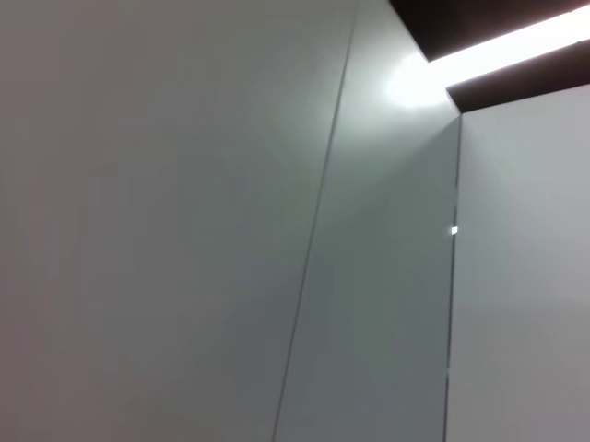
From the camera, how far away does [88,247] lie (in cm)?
42.5

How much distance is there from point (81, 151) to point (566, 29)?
2902 mm

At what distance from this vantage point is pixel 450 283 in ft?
3.37

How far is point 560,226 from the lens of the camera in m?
0.97

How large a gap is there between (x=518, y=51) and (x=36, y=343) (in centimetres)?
306.7

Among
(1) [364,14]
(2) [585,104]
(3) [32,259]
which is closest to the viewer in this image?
(3) [32,259]

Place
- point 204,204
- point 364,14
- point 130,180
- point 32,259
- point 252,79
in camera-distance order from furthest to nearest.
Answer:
point 364,14 > point 252,79 > point 204,204 > point 130,180 > point 32,259

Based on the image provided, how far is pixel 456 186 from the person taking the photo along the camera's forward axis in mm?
1131

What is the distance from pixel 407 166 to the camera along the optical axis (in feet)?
3.08

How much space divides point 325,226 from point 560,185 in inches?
21.01

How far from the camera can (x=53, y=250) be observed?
0.41m

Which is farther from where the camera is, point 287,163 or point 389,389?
point 389,389

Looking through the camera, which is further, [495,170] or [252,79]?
[495,170]

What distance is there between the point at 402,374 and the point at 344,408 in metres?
0.17

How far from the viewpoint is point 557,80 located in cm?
314.3

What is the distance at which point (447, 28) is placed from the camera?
318.0cm

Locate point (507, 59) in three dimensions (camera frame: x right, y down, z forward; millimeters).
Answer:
(1163, -876, 3020)

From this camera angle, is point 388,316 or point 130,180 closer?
point 130,180

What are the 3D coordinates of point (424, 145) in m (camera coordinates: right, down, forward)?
(0.244, -0.142, 1.014)

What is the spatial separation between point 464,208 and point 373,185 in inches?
13.63

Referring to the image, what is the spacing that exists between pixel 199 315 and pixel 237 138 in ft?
0.62

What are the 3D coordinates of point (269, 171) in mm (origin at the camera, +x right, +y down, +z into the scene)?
(-21, -57, 616)

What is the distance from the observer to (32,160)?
402 mm
